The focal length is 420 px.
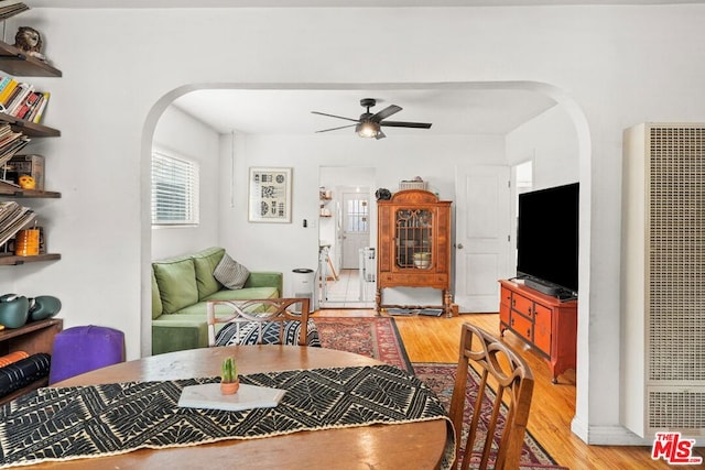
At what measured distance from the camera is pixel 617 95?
235 cm

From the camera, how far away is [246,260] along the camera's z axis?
5871 millimetres

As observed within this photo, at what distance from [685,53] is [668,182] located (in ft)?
2.66

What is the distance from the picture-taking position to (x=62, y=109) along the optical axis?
2.39 meters

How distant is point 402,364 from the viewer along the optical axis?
3.59 meters

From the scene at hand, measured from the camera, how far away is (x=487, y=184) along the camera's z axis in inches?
223

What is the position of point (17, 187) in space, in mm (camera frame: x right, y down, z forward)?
(-1710, -241, 2125)

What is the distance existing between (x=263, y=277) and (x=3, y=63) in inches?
137

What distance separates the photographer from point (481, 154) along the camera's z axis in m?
5.77

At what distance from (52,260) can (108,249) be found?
0.32 metres

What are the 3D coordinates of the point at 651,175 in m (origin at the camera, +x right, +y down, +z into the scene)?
(1.55, -0.31, 2.16)

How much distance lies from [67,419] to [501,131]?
18.1ft

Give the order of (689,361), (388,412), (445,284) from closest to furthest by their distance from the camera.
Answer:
(388,412) < (689,361) < (445,284)

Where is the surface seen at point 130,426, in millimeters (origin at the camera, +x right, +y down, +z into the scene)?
(-556, 480, 1045)

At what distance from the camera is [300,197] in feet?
19.2

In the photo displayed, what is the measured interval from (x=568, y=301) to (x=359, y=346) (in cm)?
193

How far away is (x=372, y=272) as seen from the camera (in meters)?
7.07

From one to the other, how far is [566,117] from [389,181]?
96.0 inches

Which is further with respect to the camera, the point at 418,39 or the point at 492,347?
the point at 418,39

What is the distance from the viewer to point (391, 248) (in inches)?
217

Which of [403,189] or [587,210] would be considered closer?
[587,210]

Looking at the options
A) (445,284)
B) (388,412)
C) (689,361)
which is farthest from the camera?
(445,284)

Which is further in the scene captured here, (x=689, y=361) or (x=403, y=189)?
(x=403, y=189)
